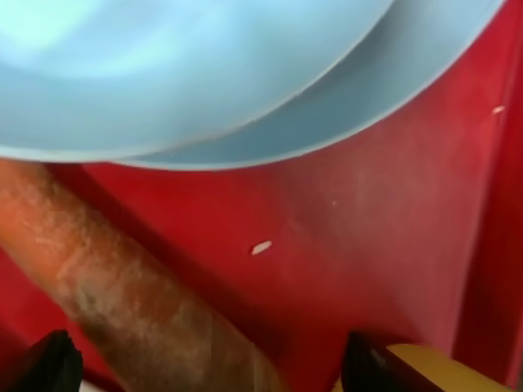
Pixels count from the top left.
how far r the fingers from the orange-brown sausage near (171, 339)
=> 0.010m
